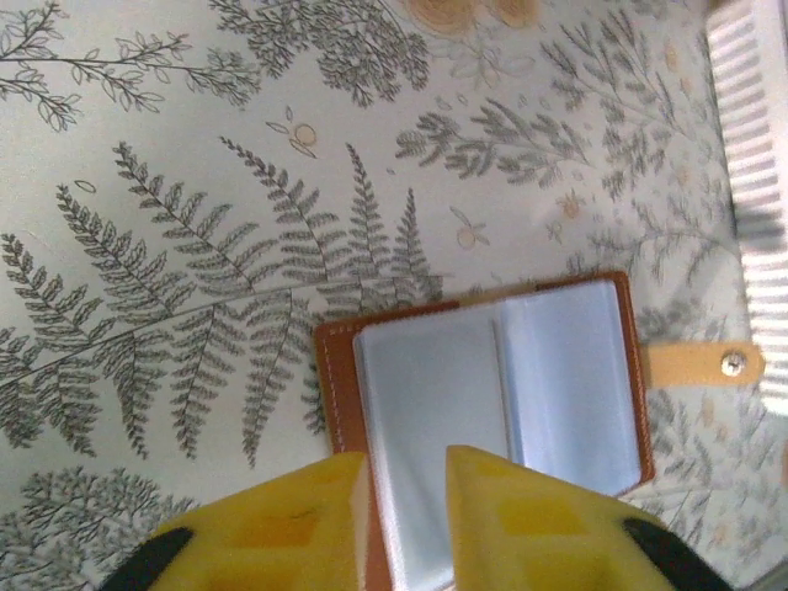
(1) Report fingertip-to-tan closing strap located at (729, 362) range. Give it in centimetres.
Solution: The tan closing strap located at (729, 362) is 20 centimetres away.
